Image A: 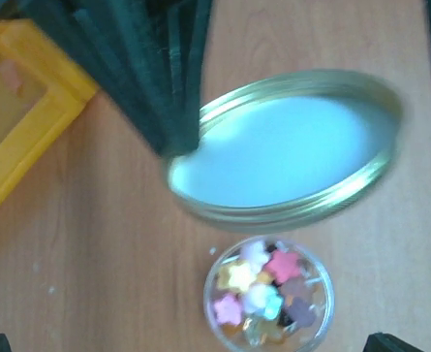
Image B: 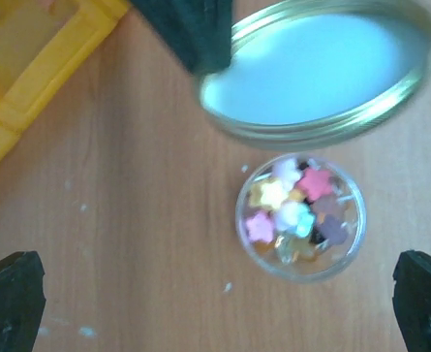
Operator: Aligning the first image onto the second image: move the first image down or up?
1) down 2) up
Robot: 2
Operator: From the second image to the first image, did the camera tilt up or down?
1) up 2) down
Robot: 1
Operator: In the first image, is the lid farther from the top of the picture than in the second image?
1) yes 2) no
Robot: 1
